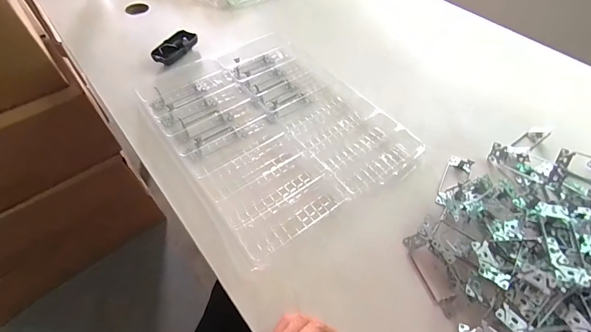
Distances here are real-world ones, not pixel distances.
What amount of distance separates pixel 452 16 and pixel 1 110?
1079 millimetres

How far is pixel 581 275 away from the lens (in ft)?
1.118

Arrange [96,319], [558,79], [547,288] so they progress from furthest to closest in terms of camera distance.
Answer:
[96,319]
[558,79]
[547,288]

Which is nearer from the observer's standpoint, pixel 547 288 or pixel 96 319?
pixel 547 288

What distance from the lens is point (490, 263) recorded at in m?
0.357

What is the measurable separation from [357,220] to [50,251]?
1105mm

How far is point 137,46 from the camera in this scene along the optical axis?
669 millimetres

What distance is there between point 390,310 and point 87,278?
1.169 metres

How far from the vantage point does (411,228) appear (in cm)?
42.7

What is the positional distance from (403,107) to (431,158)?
0.134m

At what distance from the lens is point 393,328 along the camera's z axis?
35.6 cm

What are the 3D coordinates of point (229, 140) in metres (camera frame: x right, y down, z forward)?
(-0.115, -0.045, 0.515)

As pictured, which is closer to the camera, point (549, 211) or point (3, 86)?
point (549, 211)

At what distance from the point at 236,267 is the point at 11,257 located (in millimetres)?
1017

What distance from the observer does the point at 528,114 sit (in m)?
0.560

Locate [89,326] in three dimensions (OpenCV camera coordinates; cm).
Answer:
(-75.6, 58.9, 109.3)

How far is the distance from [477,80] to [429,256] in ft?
1.446

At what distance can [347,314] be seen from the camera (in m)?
0.367

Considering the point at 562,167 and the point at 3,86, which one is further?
the point at 3,86

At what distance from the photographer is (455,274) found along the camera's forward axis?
38.7 cm

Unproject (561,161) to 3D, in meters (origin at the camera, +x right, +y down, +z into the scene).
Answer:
(0.439, -0.007, 0.490)

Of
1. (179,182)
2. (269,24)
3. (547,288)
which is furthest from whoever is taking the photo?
(269,24)

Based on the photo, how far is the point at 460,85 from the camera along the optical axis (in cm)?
63.7
